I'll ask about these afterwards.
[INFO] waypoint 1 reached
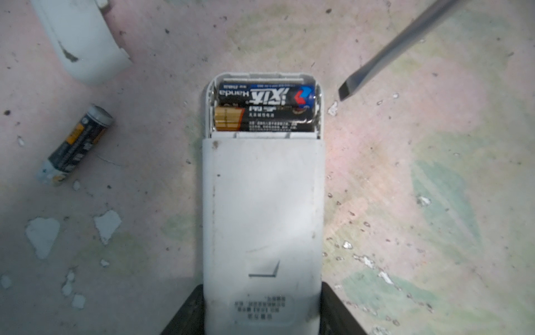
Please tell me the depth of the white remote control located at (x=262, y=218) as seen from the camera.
3.2 in.
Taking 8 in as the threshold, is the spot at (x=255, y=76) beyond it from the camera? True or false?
False.
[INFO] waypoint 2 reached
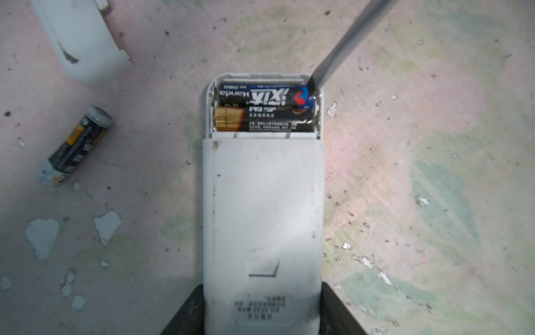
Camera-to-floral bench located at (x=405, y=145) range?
3.7 in.
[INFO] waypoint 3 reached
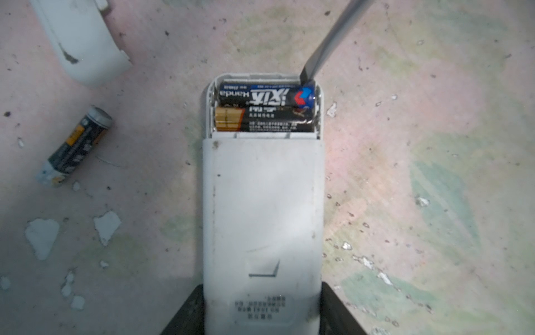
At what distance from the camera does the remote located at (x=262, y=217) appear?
3.2 in.
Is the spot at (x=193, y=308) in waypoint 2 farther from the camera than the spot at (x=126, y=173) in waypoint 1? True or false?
False.
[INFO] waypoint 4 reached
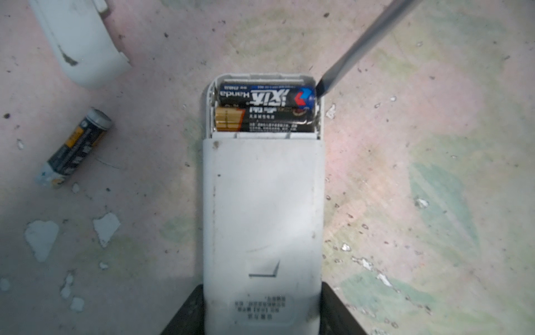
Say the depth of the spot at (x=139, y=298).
3.9 in.
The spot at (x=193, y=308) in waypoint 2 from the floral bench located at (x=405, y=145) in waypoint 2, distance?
4.8 in.
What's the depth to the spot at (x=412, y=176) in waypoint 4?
3.7 in.
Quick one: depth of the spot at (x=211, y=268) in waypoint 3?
3.2 in.
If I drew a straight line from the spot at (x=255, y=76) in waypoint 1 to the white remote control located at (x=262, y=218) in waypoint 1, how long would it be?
2.6 in.
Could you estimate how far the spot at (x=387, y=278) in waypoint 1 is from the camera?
3.8 in.
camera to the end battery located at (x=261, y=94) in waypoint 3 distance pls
3.3 in.
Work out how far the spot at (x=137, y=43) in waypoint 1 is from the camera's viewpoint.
3.7 in.
